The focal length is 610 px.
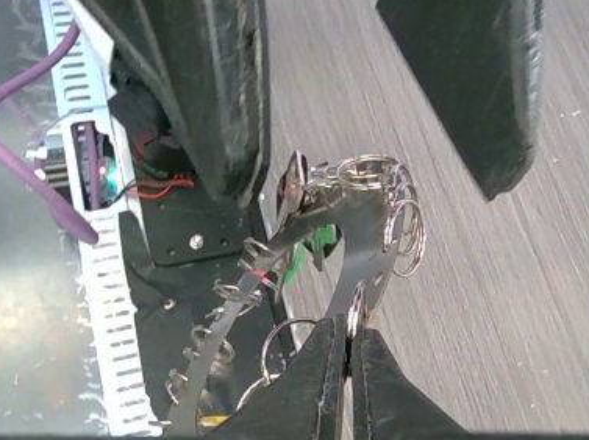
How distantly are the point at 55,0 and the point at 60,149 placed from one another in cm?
14.4

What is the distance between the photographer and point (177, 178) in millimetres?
491

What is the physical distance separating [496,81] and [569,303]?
1.410ft

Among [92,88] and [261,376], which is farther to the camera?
[92,88]

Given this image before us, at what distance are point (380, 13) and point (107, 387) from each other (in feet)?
1.13

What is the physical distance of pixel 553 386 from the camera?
473mm

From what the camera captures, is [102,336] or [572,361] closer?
[102,336]

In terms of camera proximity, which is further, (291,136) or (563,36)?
(563,36)

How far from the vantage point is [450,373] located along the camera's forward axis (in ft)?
1.53

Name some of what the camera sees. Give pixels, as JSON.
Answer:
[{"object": "keyring", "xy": [360, 255]}]

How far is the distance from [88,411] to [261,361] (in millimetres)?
122

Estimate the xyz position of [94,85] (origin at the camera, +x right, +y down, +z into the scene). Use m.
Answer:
(-0.163, -0.110, 0.532)

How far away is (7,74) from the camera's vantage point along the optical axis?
0.53 meters

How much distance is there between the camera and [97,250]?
0.47 meters

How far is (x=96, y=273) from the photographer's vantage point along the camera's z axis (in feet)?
1.52

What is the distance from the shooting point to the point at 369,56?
0.59m

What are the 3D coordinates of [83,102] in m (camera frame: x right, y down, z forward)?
(-0.170, -0.095, 0.524)

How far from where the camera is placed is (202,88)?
11.7cm
